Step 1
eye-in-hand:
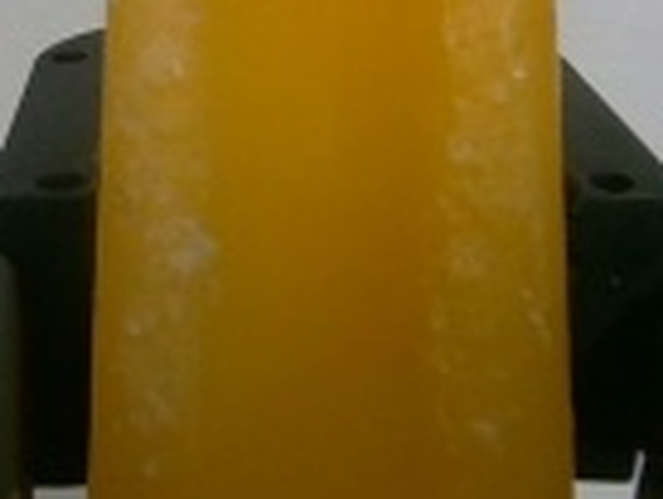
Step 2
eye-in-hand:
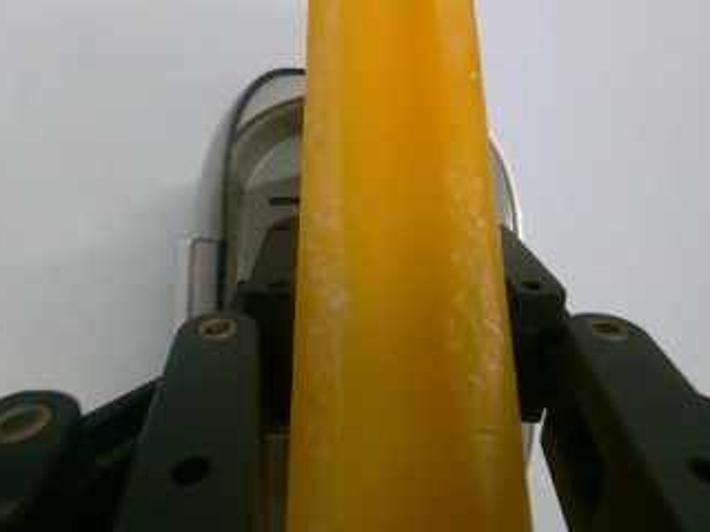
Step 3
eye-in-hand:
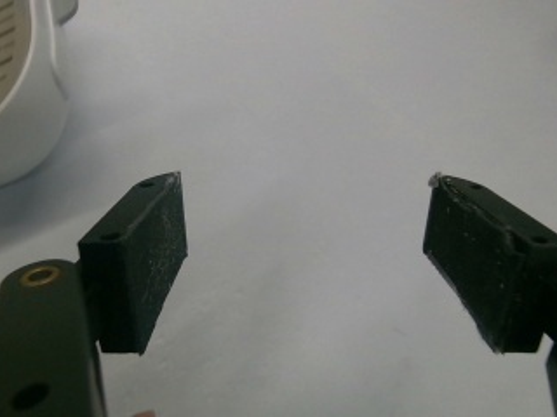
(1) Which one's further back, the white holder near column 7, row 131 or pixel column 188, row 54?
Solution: Pixel column 188, row 54.
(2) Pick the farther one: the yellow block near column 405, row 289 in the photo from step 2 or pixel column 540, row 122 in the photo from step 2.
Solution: Pixel column 540, row 122 in the photo from step 2.
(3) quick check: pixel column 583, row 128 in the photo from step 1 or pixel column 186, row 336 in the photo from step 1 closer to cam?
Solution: Pixel column 186, row 336 in the photo from step 1.
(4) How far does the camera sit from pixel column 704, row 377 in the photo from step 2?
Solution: About 20.5 centimeters.
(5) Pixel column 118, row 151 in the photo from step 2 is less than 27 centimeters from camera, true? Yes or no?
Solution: Yes.
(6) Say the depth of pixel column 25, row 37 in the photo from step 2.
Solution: About 15.8 centimeters.
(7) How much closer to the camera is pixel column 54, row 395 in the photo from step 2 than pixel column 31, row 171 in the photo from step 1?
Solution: 2.3 centimeters.
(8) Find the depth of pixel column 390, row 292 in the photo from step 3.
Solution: About 18.2 centimeters.
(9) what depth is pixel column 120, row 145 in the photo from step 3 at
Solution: About 19.0 centimeters.
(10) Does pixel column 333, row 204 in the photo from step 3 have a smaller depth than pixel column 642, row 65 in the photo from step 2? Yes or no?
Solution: Yes.
